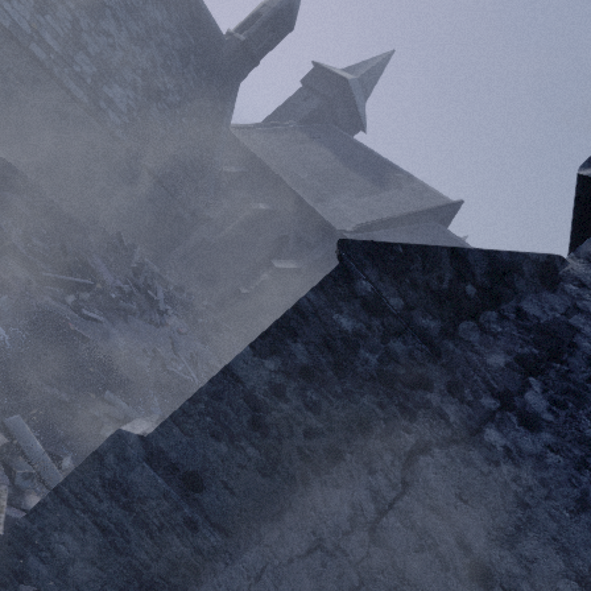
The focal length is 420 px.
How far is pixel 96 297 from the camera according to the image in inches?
431

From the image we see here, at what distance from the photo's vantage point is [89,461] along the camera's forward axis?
364 centimetres

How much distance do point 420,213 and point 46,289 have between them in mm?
17509

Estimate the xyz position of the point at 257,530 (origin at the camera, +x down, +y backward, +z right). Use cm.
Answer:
(204, -350, -32)

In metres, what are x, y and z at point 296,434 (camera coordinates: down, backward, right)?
(1.22, -3.57, 0.01)

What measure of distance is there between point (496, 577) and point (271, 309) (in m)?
17.6

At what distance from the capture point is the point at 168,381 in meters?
10.3

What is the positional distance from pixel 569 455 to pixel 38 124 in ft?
52.3

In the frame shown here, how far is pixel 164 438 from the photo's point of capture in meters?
3.62

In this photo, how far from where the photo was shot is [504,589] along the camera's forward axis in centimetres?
259

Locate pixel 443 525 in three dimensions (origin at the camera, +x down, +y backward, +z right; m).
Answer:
(1.68, -2.92, 1.08)

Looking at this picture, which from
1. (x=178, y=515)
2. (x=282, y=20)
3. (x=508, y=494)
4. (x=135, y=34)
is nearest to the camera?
(x=508, y=494)

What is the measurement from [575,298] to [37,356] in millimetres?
7315

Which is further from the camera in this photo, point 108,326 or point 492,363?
point 108,326

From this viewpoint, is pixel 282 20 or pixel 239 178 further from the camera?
pixel 239 178

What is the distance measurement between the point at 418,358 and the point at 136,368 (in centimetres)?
747

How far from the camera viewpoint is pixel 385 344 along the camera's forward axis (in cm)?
355

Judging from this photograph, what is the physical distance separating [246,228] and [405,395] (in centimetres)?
1953

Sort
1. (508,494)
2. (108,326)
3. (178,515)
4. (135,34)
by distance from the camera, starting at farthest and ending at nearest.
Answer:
(135,34) > (108,326) > (178,515) > (508,494)

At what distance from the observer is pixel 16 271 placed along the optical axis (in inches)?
339

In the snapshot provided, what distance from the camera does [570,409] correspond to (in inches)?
116

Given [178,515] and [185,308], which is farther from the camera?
[185,308]

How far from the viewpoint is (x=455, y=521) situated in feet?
9.52
